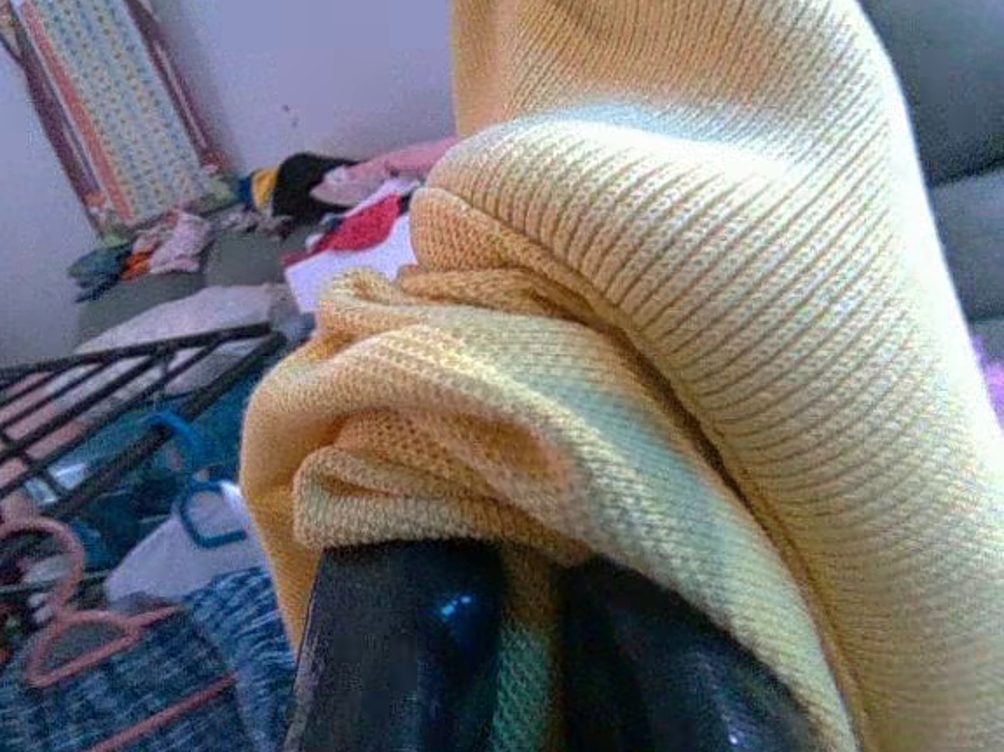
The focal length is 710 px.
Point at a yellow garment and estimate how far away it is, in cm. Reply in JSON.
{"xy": [673, 351], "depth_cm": 6.4}
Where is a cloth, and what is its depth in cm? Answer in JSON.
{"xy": [13, 726], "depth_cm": 50.4}
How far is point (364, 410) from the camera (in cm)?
6.9
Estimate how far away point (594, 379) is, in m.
0.06
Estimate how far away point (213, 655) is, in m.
0.50
